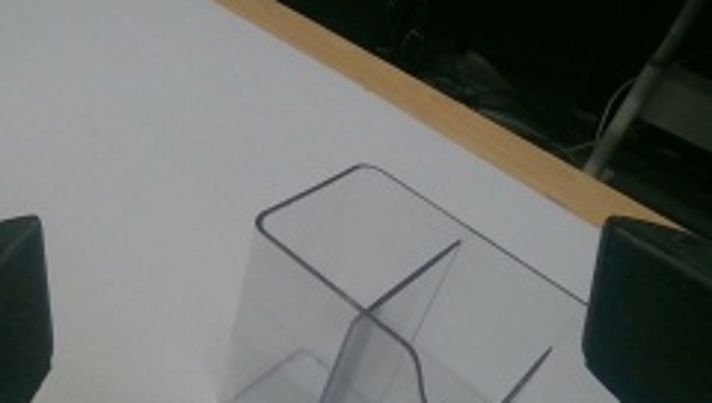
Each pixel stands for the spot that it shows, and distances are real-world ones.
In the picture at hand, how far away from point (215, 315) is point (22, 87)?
22.0 cm

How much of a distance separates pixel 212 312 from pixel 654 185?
6.760 feet

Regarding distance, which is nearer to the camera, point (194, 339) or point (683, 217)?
point (194, 339)

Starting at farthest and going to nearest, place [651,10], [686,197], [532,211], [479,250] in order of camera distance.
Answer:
[686,197] > [651,10] > [532,211] > [479,250]

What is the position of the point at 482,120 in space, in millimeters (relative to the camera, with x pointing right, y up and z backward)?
(103, 69, -571)

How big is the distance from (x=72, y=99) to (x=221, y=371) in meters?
0.228

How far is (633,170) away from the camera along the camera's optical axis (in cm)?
215.3

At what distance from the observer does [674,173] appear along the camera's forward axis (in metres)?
2.221

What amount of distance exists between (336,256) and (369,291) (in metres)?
0.019

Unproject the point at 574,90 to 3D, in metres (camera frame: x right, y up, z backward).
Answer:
(0.655, 0.343, -2.122)

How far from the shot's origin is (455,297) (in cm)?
23.5

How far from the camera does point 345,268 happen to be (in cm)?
24.9

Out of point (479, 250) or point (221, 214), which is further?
point (221, 214)

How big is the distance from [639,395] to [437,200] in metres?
0.328

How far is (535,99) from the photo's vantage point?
2218 millimetres

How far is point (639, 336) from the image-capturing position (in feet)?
0.306

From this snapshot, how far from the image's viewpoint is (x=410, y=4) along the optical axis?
2.179m

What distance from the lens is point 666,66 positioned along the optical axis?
169.0 cm

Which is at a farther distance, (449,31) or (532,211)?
(449,31)

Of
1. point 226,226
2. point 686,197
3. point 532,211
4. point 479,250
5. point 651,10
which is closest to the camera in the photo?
point 479,250

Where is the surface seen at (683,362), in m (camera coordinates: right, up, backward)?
(0.039, -0.020, -0.086)

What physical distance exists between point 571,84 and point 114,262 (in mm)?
2013

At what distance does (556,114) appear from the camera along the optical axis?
7.140 ft
